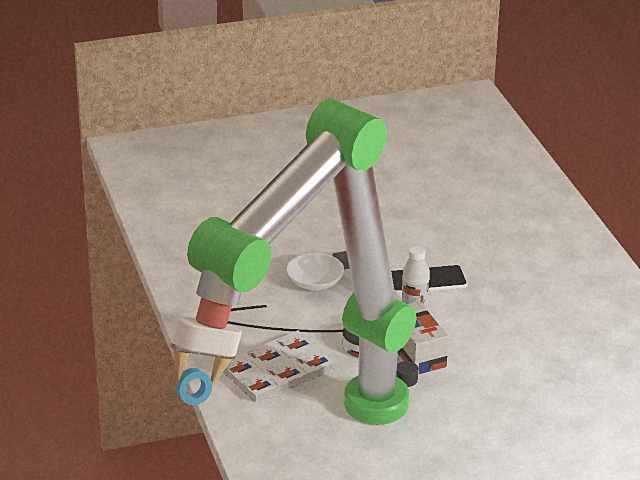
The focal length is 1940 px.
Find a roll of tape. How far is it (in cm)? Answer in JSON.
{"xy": [202, 391], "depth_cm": 296.4}
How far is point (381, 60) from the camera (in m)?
4.30
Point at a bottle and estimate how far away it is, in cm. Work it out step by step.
Location: (416, 277)
Opposite edges: (414, 301), (417, 245)
Size in pixels = sqrt((417 - 414)^2 + (301 - 245)^2) = 56 px
True size: about 10.7 cm
Depth = focal length * true size / size in pixels = 1940 * 10.7 / 56 = 370.7 cm
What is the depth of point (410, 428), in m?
3.37
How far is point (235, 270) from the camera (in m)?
2.87
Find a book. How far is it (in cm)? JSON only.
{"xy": [278, 366], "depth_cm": 348.3}
